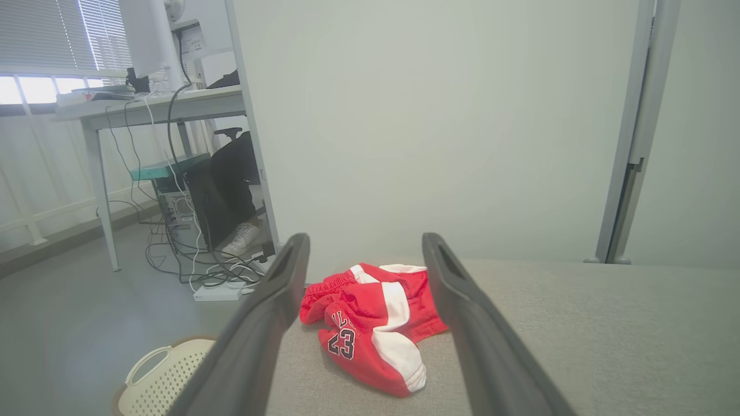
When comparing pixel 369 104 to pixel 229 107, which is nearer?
pixel 369 104

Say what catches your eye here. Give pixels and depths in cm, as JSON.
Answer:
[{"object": "garment", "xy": [370, 323], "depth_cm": 33.8}]

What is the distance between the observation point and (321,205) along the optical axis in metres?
0.925

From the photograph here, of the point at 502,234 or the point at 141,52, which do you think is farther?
the point at 141,52

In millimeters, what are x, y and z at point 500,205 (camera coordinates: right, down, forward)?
(357, 10, 765)

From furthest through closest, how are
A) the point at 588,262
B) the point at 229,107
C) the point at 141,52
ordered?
the point at 141,52
the point at 229,107
the point at 588,262

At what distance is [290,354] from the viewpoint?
376 mm

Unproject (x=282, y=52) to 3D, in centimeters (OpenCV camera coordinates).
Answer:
(-23.4, -41.7, 78.6)

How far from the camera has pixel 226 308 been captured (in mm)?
1168

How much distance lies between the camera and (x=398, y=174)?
0.816m

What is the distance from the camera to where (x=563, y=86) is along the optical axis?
0.637 meters

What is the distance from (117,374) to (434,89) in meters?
1.316

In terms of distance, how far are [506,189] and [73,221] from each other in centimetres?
241.3

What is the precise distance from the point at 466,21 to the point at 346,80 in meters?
0.322

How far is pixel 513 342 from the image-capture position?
6.3 centimetres

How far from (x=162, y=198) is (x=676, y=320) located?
1834 mm

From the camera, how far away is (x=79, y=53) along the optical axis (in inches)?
68.73

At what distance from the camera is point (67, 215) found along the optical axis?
66.43 inches
